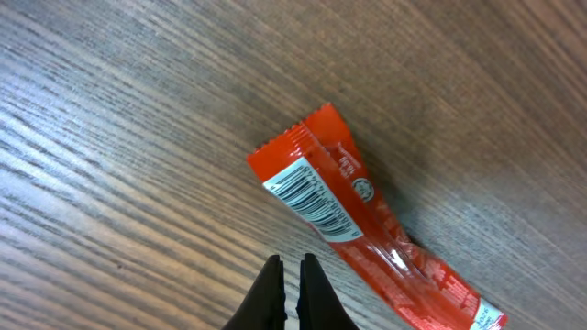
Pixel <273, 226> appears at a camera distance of 4.6 inches.
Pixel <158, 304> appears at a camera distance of 4.7 inches.
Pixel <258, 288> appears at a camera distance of 2.8 inches.
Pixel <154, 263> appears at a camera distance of 4.5 inches.
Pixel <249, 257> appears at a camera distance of 4.7 inches.
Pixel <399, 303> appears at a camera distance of 4.9 inches.
